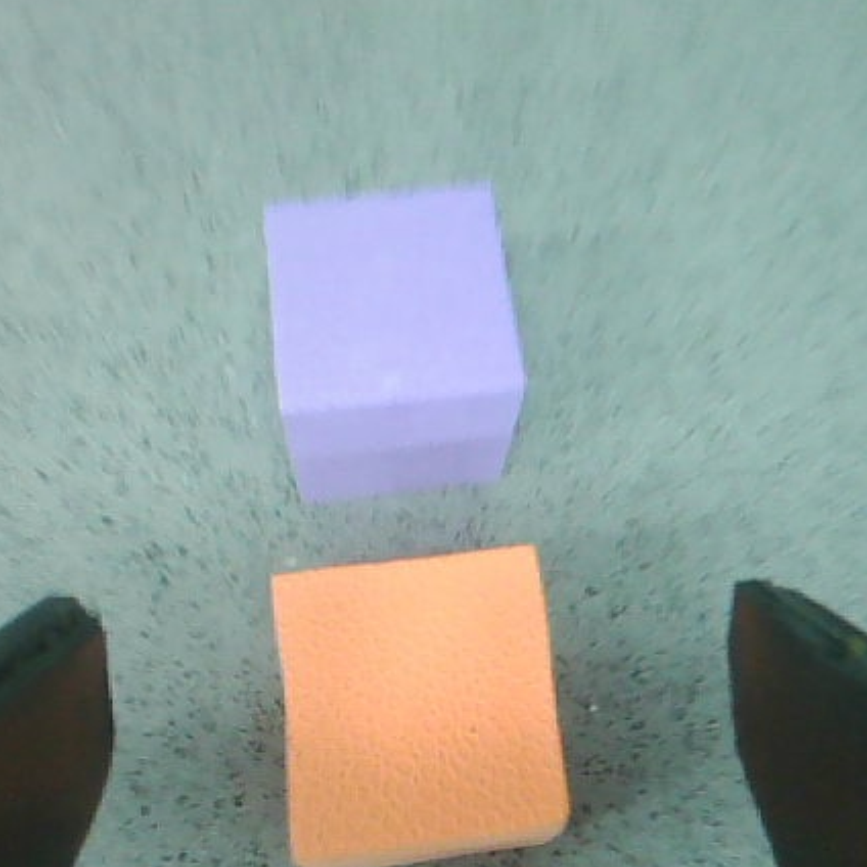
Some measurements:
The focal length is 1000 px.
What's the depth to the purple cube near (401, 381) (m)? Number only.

0.245

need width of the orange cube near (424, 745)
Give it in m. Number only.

0.056

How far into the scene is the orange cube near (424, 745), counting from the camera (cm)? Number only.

20.7

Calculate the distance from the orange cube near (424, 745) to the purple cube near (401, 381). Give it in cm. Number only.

8.6

